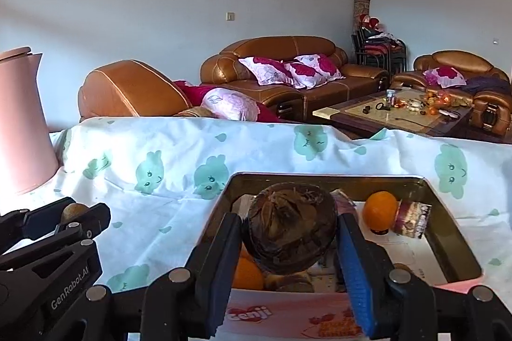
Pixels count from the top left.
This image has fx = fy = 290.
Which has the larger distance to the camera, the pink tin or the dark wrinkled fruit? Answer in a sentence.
Looking at the pink tin and the dark wrinkled fruit, the one further back is the pink tin.
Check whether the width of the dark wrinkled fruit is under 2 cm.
No.
